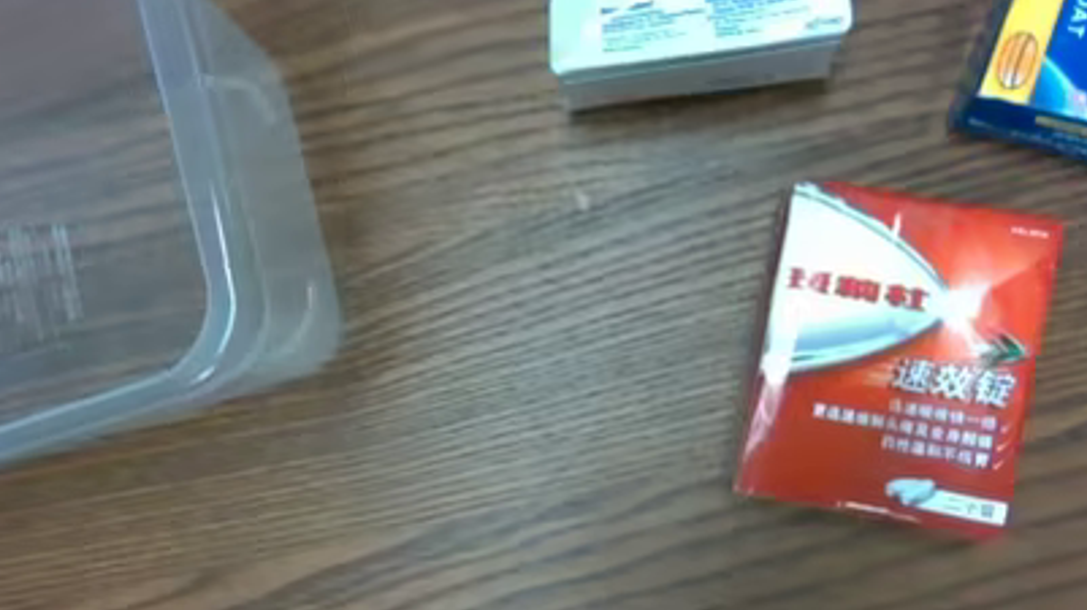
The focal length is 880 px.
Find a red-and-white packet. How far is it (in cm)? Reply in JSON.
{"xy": [909, 299], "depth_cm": 23.5}
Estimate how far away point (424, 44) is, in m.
0.288
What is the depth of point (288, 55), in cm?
29.6
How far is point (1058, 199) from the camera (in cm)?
25.6
